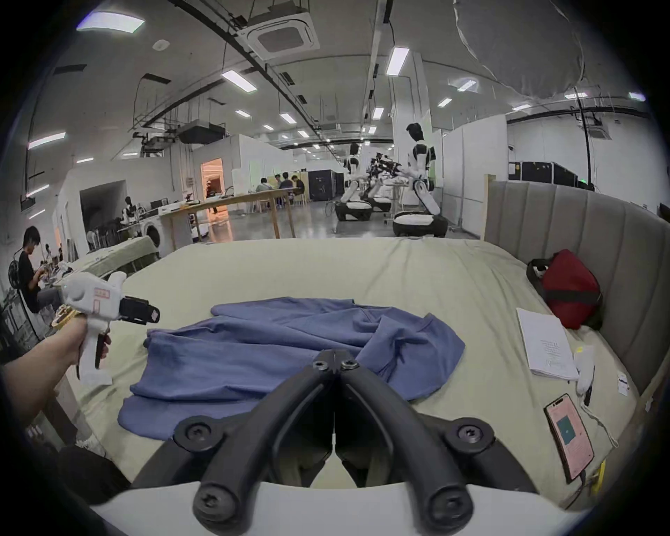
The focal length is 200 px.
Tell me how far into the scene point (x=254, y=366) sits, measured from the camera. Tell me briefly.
11.5 inches or so.
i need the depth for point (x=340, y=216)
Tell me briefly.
Somewhere near 147.3 inches.
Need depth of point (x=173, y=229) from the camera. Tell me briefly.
Maybe 82.1 inches.
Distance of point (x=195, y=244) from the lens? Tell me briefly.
Maybe 47.8 inches.
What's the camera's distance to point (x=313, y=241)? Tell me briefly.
Approximately 40.3 inches.
